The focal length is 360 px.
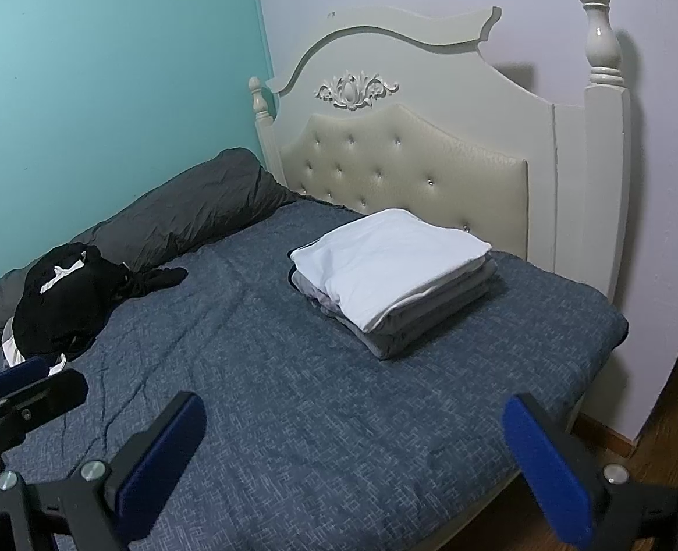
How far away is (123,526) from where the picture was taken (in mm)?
57

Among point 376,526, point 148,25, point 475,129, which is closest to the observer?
point 376,526

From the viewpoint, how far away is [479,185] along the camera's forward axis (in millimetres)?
691

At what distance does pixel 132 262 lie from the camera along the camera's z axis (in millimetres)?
1112

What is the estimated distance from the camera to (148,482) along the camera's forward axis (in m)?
0.073

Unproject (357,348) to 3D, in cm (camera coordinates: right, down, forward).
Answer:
(3.0, 12.1, 58.0)

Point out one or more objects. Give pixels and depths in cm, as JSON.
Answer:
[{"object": "blue-grey bed", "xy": [298, 389], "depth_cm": 53.1}]

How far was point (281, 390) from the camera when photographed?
0.536 meters

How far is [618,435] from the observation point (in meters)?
0.648

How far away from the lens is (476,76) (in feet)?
1.915

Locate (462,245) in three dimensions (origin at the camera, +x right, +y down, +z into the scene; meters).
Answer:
(0.194, -0.048, 0.539)

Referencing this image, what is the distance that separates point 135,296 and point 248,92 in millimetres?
1041

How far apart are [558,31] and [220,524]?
0.951 m

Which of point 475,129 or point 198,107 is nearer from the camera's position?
point 475,129

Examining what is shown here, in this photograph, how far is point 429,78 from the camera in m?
0.679

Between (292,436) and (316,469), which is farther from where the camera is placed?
(292,436)

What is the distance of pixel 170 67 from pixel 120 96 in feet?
0.817

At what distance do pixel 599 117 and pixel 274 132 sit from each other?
4.257ft
